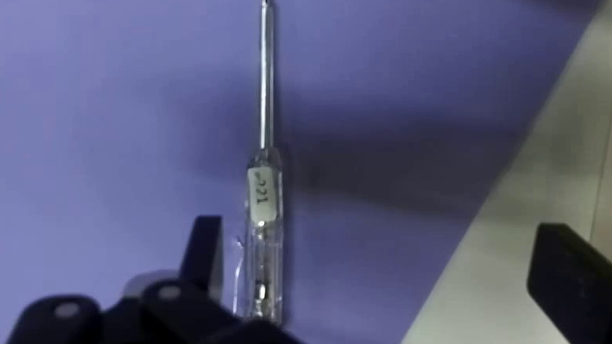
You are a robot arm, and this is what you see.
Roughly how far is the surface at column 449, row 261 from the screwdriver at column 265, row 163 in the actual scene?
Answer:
Roughly 0.085 metres
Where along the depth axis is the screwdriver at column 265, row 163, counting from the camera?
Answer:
Roughly 0.212 metres
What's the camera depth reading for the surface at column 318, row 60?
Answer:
Roughly 0.212 metres
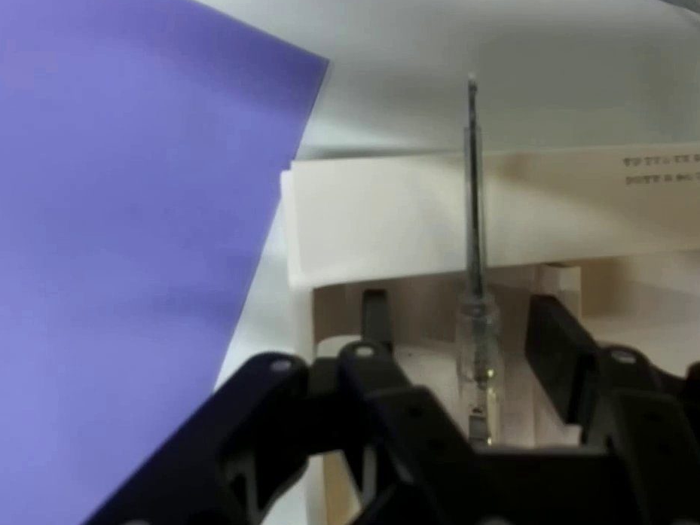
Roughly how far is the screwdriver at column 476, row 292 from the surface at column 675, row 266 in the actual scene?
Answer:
Roughly 0.093 metres
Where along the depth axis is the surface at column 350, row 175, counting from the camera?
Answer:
Roughly 0.160 metres
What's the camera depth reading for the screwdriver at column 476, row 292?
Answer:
Roughly 0.169 metres
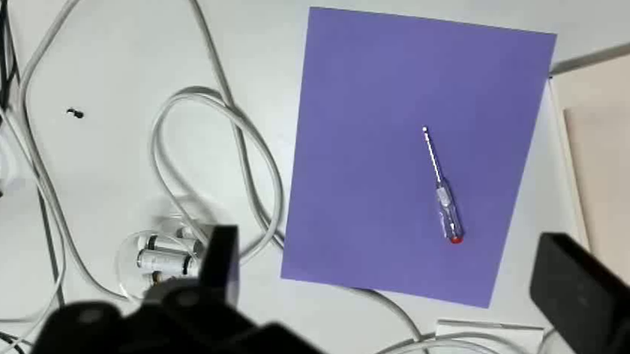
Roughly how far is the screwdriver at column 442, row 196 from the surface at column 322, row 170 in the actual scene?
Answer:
Roughly 0.142 metres
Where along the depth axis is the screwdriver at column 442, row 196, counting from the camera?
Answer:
Roughly 0.641 metres
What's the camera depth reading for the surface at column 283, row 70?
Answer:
Roughly 0.634 metres
